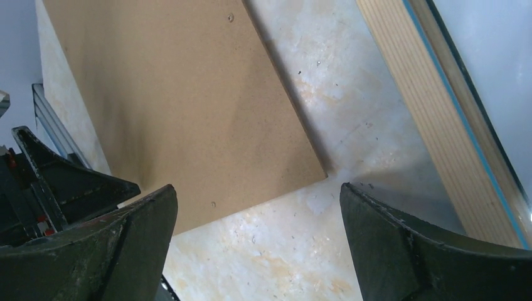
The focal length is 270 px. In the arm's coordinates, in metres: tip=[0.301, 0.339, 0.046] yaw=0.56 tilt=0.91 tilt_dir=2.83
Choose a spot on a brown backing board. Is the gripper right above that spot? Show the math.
Brown backing board: at (200, 131)
Where the gripper would land: (288, 177)
Error right in the image ~ -0.088 m
Error up in the image ~ 0.021 m
Image right, in the arm's axes = (cos(yaw), sin(yaw)) = (cos(0.56), sin(0.56)) = (0.847, 0.531)
Image up, in the arm's axes = (-sin(yaw), cos(yaw)) = (-0.531, 0.847)
Move = error right * image right + error up * image up = -0.088 * (0.847, 0.531) + 0.021 * (-0.531, 0.847) = (-0.086, -0.029) m
Target = tip + move = (0.301, 0.339) + (-0.086, -0.029) = (0.215, 0.310) m
Distance to move = sqrt((-0.086)**2 + (-0.029)**2) = 0.091 m
Lined up (within 0.02 m)? 0.091 >= 0.02, so no
